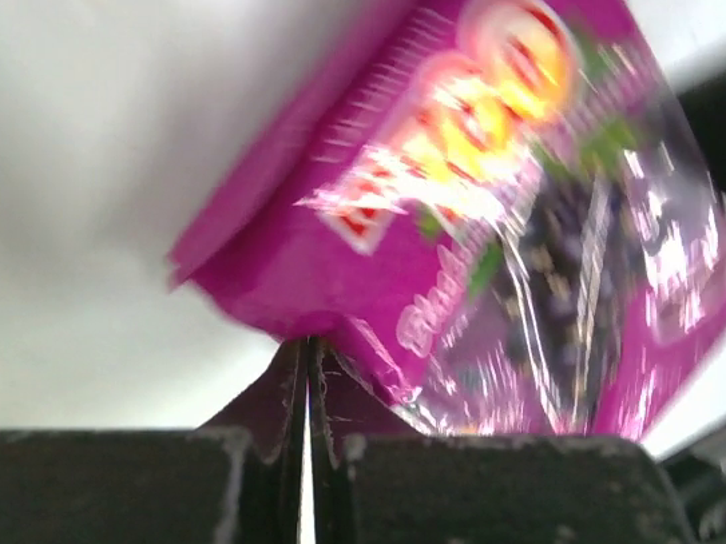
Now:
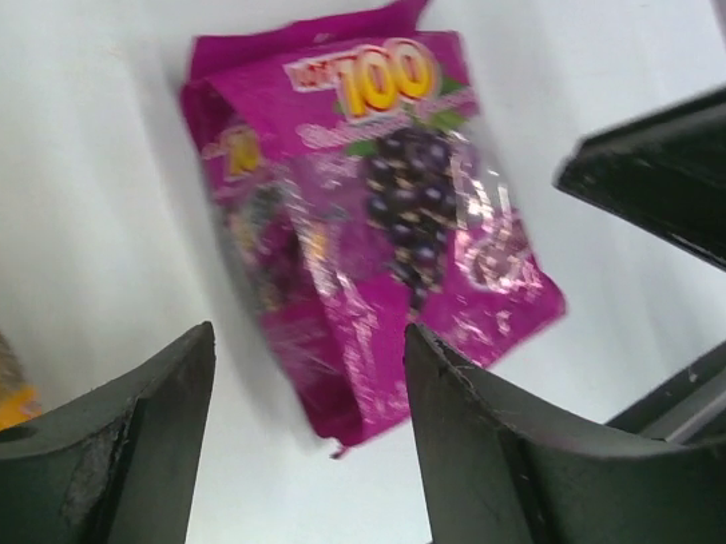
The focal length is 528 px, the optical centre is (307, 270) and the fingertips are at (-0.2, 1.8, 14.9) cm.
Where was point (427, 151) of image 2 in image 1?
[583, 218]
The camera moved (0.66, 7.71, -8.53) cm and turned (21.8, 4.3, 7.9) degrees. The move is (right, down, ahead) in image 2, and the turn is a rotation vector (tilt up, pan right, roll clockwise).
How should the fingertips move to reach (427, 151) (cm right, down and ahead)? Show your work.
Same point in image 1: (583, 218)
Lens distortion: small
With the camera's turn undone = (583, 218) rotated by (-21.8, -4.3, -7.9) degrees = (544, 386)
Disparity in y = 386 - 151 = 235 px
Pixels from centre = 386 - 270 = 116 px
Depth = (focal length * move down - pixels from centre * move ahead) / disparity = (528 * 7.71 - 116 * (-8.53)) / 235 = (4070.88 - (-989.48)) / 235 = 5060.36 / 235 = 21.5 cm
Right of the camera = (x - centre x) * depth / focal length = (427 - 307) * 21.5 / 528 = 4.9 cm
Down from the camera = (y - centre y) * depth / focal length = (151 - 270) * 21.5 / 528 = -4.8 cm
Offset = (right, down, depth) - fingertips = (4.9, -4.8, 21.5) - (-0.2, 1.8, 14.9) = (5.1, -6.6, 6.6) cm
Between the fingers? no
